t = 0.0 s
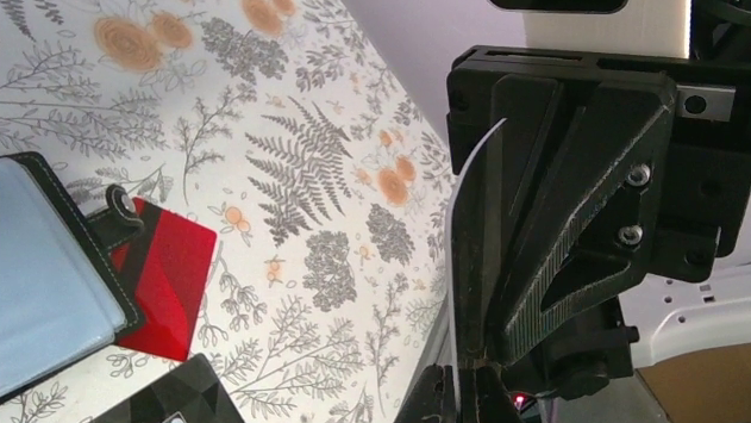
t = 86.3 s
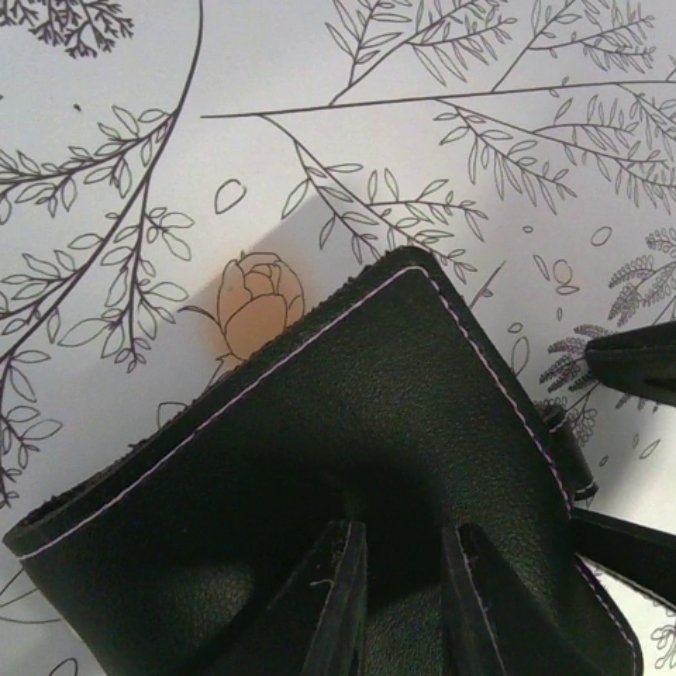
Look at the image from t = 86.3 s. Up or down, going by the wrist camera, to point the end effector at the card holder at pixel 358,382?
Up

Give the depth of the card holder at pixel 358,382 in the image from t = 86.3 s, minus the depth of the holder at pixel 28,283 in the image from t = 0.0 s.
-13.4 centimeters

